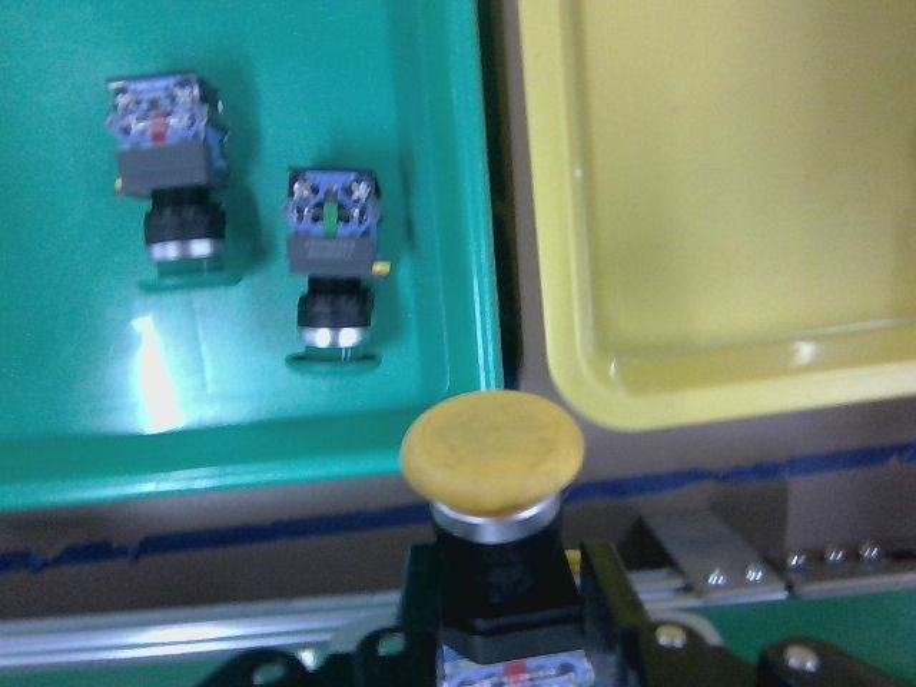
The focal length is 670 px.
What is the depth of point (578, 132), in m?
0.305
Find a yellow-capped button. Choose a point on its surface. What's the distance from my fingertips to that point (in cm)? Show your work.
Where the fingertips would meet: at (509, 583), depth ≈ 16.0 cm
Yellow-capped button: at (488, 454), depth ≈ 14.0 cm
Forward = object depth - fingertip depth = 14.0 - 16.0 = -2.0 cm
Right of the fingertips ≈ -0.6 cm
Down from the fingertips ≈ -3.4 cm
Straight-line distance = sqrt(forward^2 + right^2 + down^2) = sqrt((-2.0)^2 + (-0.6)^2 + (-3.4)^2) = 4.0 cm
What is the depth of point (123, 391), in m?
0.322
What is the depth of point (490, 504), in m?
0.134
